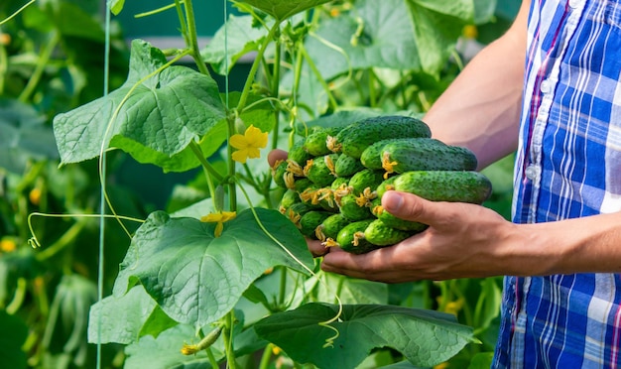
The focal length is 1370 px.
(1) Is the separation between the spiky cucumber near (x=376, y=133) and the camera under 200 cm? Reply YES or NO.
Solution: YES
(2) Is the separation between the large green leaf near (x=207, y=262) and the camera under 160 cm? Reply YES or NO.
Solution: YES
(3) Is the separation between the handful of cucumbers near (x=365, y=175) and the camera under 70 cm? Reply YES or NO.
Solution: NO
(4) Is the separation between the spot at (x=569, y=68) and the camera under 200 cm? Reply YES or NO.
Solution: YES
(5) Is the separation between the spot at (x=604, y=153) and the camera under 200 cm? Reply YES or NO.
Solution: YES
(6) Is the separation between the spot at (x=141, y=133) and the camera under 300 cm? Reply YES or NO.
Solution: YES
